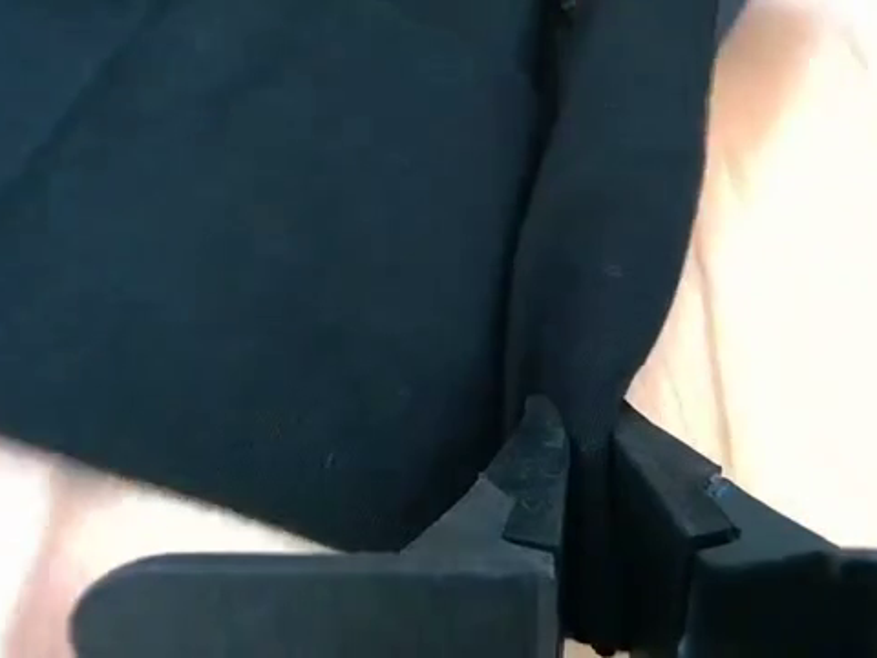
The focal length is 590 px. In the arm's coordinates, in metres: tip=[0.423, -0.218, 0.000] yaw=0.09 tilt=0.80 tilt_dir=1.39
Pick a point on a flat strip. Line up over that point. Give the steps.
Flat strip: at (264, 240)
Spot straight below the gripper: (573, 440)
Gap right in the image ≈ -0.060 m
Gap up in the image ≈ 0.033 m
Image right, in the arm's axes = (cos(yaw), sin(yaw)) = (cos(0.09), sin(0.09)) = (0.996, 0.090)
Image up, in the arm's axes = (-sin(yaw), cos(yaw)) = (-0.090, 0.996)
Move = gap right · image right + gap up · image up = -0.060 · (0.996, 0.090) + 0.033 · (-0.090, 0.996) = (-0.063, 0.027) m
Target = tip + move = (0.423, -0.218) + (-0.063, 0.027) = (0.360, -0.191) m
Distance to move = √((-0.063)² + 0.027²) = 0.069 m
Lined up already (within 0.02 m)? 0.069 ≥ 0.02, so no
